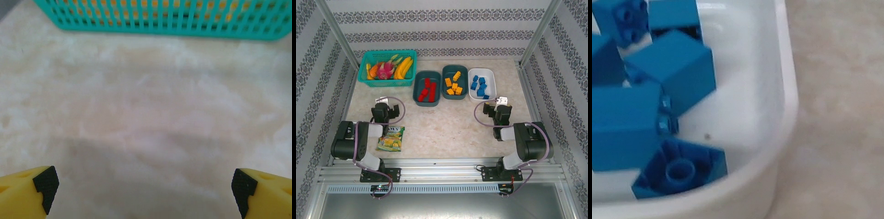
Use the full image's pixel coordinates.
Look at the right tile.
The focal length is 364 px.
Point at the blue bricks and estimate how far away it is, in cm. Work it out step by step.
Location: (636, 100)
Endpoints: (616, 86), (623, 169)
Span in the image = sqrt((623 - 616)^2 + (169 - 86)^2) = 83 px
Actual span: about 4.3 cm
Distance = focal length * actual span / span in the image = 364 * 4.3 / 83 = 18.9 cm
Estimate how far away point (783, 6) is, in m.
0.177
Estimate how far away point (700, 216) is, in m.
0.116
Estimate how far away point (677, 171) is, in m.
0.166
